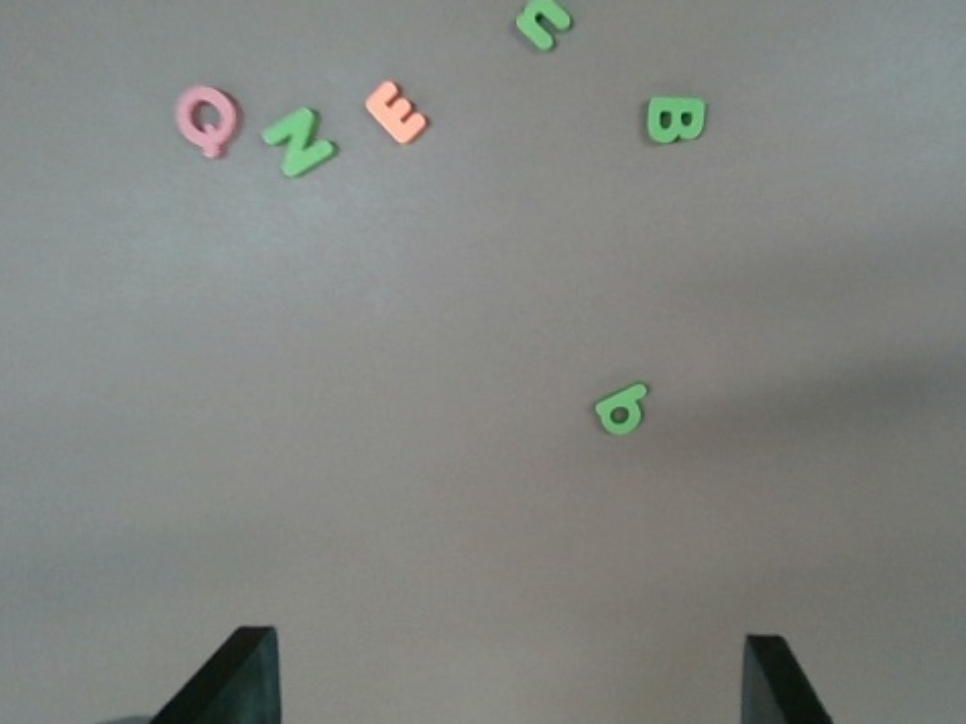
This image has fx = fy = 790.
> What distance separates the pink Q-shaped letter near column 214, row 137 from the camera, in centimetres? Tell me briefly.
Approximately 46.1 cm.
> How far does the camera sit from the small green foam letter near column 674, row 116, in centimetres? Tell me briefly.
I'd say 45.5 cm.
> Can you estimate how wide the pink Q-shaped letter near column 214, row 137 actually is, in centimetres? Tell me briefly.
Something like 3.9 cm.
